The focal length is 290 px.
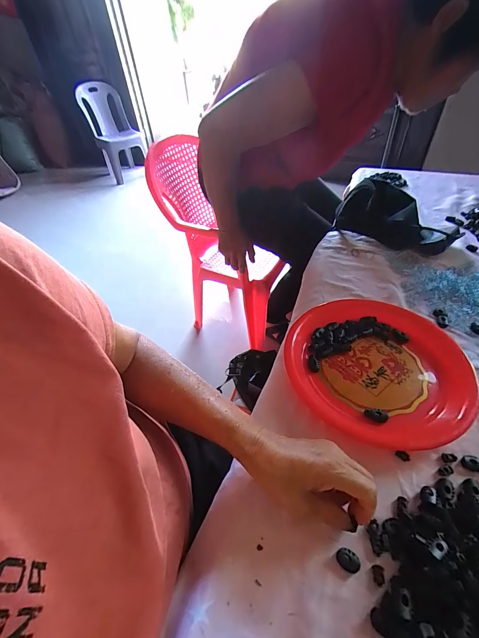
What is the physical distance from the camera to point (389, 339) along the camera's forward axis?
1.568ft

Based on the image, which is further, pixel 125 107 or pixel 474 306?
pixel 125 107

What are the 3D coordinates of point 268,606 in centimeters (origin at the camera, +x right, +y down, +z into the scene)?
(2.7, 27.1, 27.3)

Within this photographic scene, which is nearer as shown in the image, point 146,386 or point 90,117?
point 146,386

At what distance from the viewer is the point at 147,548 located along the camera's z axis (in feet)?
0.78

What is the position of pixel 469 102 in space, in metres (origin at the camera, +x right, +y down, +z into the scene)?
(1.073, -1.009, 1.352)

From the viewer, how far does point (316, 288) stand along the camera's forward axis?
0.59 m

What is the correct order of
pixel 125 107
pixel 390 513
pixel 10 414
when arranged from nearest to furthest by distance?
pixel 10 414
pixel 390 513
pixel 125 107

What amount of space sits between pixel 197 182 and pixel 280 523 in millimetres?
1012

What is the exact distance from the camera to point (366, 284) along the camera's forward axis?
1.895 feet

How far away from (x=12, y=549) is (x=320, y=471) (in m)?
0.24

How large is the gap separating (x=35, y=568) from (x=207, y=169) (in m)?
0.72

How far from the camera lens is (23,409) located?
0.18 meters

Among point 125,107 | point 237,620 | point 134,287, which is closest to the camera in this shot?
point 237,620

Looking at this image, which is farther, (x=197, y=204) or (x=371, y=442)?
(x=197, y=204)

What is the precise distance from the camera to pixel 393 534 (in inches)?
11.82

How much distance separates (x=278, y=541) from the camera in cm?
30.9

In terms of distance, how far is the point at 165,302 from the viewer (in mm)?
1721

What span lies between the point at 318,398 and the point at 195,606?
26.1 centimetres

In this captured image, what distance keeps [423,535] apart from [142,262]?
1.67 metres

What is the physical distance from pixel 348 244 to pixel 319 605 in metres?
0.63

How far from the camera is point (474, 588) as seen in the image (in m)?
0.25

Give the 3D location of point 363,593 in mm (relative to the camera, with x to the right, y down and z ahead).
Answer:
(118, 260, 275)
